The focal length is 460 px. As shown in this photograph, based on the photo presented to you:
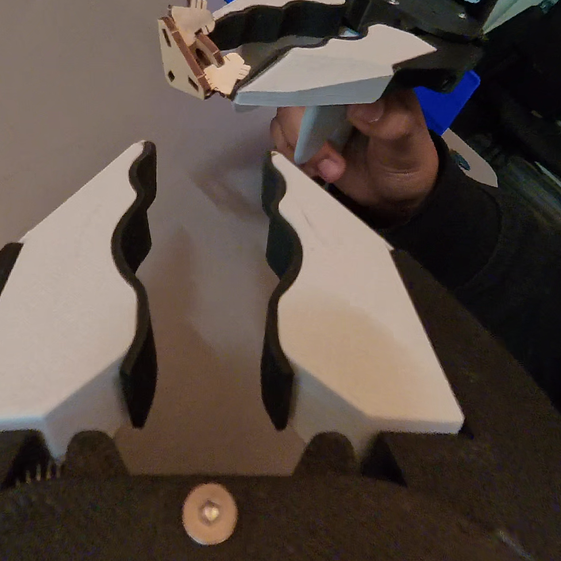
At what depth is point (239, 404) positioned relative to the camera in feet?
0.69

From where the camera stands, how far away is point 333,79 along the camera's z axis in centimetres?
16.0

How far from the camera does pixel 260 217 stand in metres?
0.28

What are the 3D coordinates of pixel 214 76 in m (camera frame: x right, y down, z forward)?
(-0.022, -0.069, 0.145)

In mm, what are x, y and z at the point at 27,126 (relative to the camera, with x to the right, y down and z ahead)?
(-125, -76, 205)

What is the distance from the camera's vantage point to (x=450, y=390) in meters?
0.07

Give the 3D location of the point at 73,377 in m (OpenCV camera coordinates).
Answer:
(-0.031, 0.014, 0.068)

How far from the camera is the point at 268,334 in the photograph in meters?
0.08

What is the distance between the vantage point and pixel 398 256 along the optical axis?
0.317 ft

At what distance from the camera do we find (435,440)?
7.0 cm

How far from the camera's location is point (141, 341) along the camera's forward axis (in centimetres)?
7.6

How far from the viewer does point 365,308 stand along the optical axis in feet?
0.28
